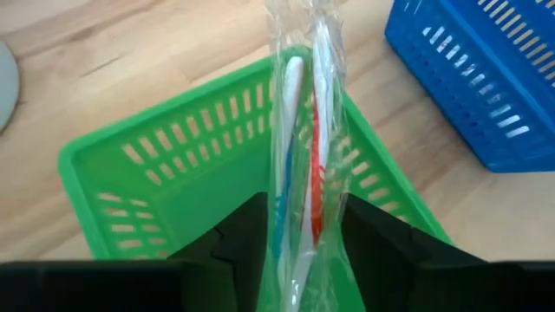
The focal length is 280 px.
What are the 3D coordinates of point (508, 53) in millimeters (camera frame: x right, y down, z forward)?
(178, -82, 216)

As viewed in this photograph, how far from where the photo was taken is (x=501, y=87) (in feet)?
0.482

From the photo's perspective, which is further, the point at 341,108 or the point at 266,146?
the point at 266,146

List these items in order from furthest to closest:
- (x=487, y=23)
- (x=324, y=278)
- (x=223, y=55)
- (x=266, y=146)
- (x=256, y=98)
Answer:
1. (x=487, y=23)
2. (x=223, y=55)
3. (x=266, y=146)
4. (x=256, y=98)
5. (x=324, y=278)

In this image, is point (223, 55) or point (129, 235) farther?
point (223, 55)

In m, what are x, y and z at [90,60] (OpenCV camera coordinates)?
(-0.118, -0.061, 0.173)

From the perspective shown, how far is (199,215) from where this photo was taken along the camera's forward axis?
0.152 meters

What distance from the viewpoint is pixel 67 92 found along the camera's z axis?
165 millimetres

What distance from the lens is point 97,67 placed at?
17.3 cm

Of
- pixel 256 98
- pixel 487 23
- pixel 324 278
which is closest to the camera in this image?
pixel 324 278

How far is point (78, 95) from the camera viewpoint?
0.166m

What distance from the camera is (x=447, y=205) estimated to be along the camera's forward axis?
175mm

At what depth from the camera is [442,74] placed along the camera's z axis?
177 mm

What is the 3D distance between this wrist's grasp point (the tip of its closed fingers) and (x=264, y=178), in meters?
0.056

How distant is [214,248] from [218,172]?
0.097m

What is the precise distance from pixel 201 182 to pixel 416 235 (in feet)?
0.382

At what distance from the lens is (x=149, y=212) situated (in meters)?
0.142

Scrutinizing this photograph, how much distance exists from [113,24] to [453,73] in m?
0.218

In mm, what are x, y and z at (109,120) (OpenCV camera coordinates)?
(-100, -22, 164)

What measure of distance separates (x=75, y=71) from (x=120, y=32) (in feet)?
0.125

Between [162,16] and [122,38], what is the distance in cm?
3.0

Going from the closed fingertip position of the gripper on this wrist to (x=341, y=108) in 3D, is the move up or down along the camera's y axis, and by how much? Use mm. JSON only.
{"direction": "up", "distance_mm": 39}

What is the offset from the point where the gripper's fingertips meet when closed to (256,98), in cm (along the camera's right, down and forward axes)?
(-2.1, -4.8, 2.4)

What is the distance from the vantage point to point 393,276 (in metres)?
0.066

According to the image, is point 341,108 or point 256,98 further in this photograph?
point 256,98

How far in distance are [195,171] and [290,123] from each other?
0.225ft

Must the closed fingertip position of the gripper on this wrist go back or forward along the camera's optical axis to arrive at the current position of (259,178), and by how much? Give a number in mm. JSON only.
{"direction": "forward", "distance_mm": 52}
